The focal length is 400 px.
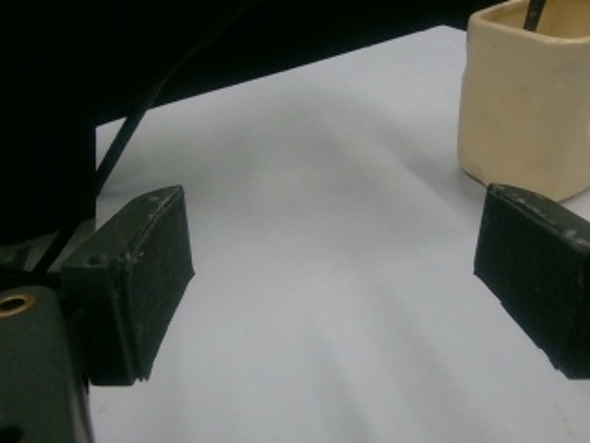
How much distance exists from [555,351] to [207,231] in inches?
10.01

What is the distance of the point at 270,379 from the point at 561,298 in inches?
6.10

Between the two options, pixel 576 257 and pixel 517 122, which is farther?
pixel 517 122

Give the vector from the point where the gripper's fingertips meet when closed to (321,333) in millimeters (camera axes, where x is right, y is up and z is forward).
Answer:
(3, -54, 106)

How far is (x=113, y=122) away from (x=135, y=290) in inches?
18.52

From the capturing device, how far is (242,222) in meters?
0.305

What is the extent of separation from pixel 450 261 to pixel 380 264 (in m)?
0.042

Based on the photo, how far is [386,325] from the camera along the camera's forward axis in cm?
21.4

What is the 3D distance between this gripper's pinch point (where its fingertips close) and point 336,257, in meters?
0.149

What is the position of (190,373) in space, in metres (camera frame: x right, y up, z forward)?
(-0.055, -0.080, 0.212)

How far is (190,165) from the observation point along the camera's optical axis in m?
0.384

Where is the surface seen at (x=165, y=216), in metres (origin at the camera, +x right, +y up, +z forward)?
(-0.029, 0.001, 0.090)

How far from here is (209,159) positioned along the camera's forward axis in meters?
0.386

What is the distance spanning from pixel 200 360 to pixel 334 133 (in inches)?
9.78

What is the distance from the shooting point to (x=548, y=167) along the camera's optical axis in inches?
9.12

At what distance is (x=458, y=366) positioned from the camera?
0.190 meters

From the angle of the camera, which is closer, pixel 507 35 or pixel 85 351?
pixel 85 351

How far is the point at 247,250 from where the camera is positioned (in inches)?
11.02

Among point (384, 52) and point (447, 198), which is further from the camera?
point (384, 52)

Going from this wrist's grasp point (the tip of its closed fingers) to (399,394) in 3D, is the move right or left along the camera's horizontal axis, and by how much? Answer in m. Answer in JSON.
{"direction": "right", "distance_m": 0.037}

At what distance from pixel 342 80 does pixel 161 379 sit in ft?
1.279

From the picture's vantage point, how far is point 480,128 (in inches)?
10.18

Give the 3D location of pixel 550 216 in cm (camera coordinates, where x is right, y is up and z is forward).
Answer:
(5.5, 0.1, 8.4)

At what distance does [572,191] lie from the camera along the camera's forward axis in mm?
250

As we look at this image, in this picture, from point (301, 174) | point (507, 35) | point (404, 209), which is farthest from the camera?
point (301, 174)

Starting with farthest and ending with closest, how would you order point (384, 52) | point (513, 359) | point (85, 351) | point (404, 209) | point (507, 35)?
point (384, 52) > point (404, 209) > point (507, 35) > point (513, 359) > point (85, 351)

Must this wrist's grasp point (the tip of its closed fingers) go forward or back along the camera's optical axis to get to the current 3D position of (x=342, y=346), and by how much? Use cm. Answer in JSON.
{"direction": "forward", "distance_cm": 9.7}
